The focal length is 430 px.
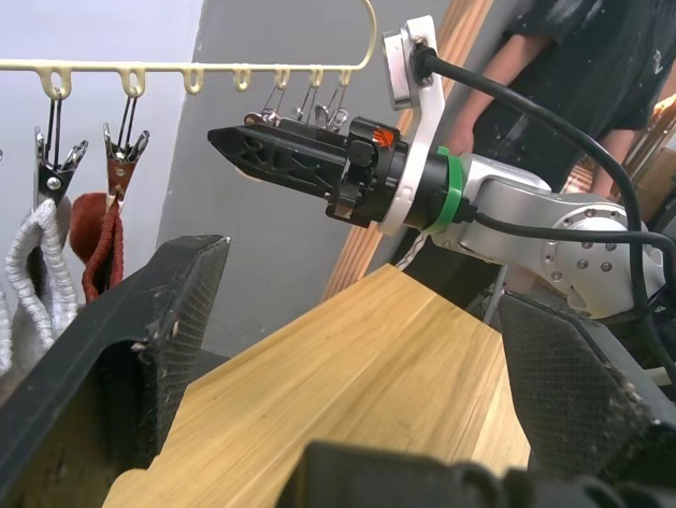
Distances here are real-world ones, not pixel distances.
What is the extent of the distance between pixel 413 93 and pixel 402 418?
12.56 inches

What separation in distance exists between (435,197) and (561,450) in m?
0.174

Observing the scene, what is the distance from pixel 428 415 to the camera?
42.5cm

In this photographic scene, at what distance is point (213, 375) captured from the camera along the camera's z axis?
421mm

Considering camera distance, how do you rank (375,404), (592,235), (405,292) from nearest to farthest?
(592,235) → (375,404) → (405,292)

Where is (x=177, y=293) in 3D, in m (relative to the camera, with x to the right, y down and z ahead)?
(-0.026, 0.006, 0.070)

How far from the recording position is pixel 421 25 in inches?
7.75

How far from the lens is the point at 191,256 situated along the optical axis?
7.9 cm

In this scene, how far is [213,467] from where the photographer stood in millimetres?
331

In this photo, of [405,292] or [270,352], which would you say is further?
[405,292]

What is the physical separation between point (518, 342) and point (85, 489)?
8.8 cm

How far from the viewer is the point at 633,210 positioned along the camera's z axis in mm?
203

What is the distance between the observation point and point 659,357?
216mm

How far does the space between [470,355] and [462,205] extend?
33.7 centimetres

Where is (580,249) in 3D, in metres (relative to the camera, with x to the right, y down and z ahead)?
(0.127, -0.003, 0.218)

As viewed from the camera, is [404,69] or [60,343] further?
[404,69]

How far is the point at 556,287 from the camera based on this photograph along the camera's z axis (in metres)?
0.243

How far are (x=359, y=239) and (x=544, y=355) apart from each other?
0.646 meters

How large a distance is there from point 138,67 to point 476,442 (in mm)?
408

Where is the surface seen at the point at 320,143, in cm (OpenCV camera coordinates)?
(-0.9, -6.0, 22.8)

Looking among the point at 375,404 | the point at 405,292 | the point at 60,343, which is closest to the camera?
the point at 60,343

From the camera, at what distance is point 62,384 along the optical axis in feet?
0.182

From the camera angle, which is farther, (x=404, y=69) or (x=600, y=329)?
(x=404, y=69)
